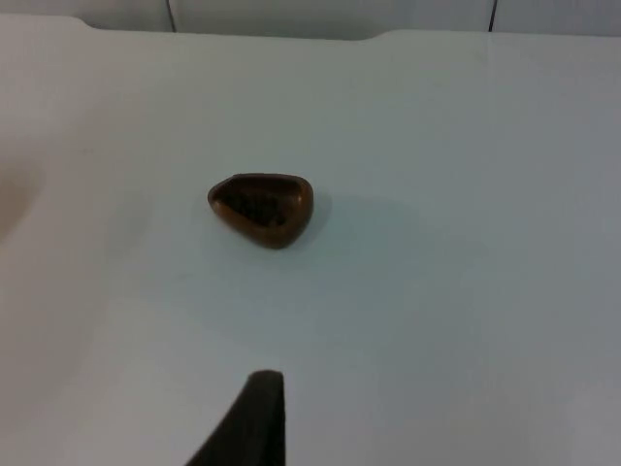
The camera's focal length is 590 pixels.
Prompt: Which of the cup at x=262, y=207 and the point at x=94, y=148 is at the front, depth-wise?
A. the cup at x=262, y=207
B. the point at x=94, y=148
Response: A.

